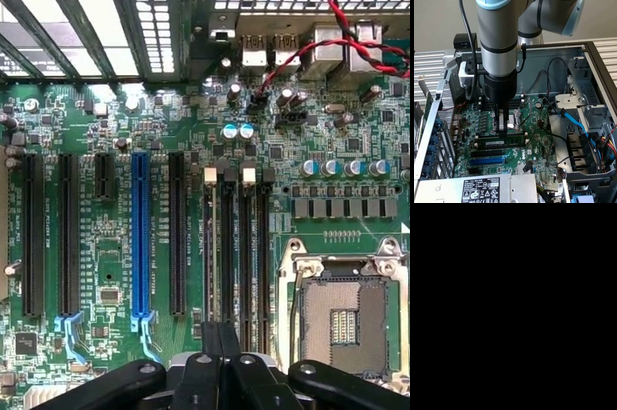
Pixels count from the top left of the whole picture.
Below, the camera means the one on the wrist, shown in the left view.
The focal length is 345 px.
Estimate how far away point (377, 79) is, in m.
0.201
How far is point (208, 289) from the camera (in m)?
0.196
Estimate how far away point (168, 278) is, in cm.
19.6
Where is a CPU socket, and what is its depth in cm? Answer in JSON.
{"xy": [346, 318], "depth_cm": 19.6}
